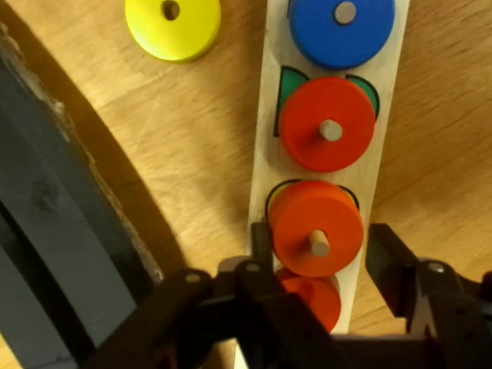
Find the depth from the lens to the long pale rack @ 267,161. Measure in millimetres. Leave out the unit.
168
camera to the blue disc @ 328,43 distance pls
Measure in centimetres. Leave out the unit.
14.5
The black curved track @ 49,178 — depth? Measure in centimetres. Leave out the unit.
14.1
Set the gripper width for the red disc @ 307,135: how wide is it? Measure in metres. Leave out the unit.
0.036
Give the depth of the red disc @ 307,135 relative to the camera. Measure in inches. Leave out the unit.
6.0
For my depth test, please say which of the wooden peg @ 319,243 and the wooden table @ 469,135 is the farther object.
wooden table
